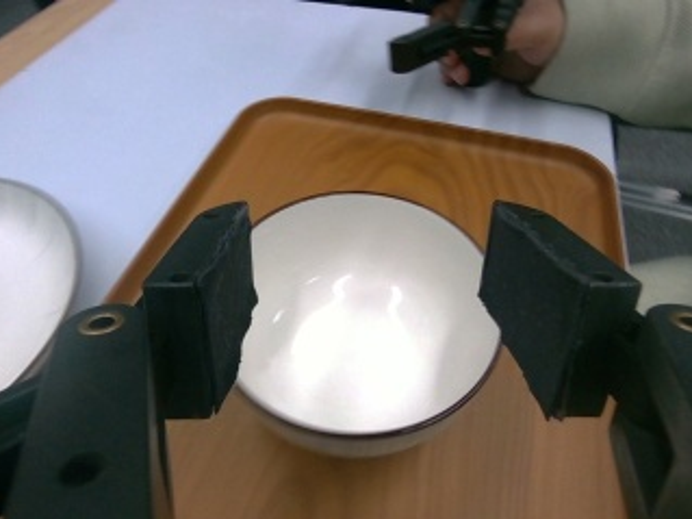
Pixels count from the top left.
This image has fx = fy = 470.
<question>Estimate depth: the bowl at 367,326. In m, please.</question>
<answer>0.214 m</answer>
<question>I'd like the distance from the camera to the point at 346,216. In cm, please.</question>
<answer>22.0 cm</answer>
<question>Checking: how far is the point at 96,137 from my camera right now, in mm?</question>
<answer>355 mm</answer>
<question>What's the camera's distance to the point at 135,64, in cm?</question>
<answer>42.5 cm</answer>
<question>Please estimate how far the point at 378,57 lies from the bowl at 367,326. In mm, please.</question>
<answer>309 mm</answer>
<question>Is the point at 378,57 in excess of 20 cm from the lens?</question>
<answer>yes</answer>
